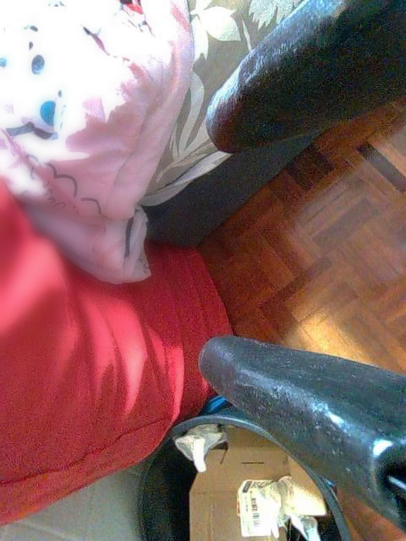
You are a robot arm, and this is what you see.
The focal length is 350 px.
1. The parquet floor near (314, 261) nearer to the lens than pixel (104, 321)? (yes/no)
No.
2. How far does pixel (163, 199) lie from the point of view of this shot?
0.58 metres or so.
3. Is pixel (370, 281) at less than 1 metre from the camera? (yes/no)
Yes.
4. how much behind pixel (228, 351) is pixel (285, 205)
By about 0.65 metres.
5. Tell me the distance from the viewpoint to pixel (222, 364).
Pixel (222, 364) sits about 0.08 metres away.
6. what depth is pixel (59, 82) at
Close to 0.39 metres.
